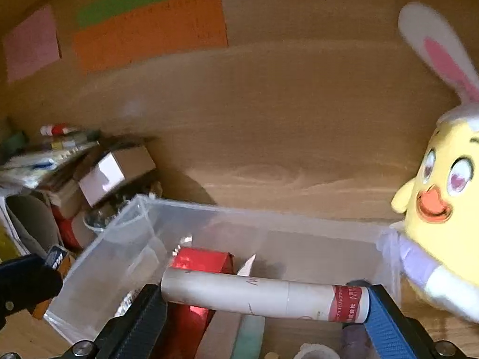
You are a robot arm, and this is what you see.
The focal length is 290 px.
Using top-left origin pixel coordinates, which of the orange paper strip or the white tube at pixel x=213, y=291 has the minimum vertical coordinate? Return JSON. -> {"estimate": "the orange paper strip"}
If the image is read out row by row starting from the top, is the white tube reached before the orange paper strip? Return JSON. -> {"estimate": "no"}
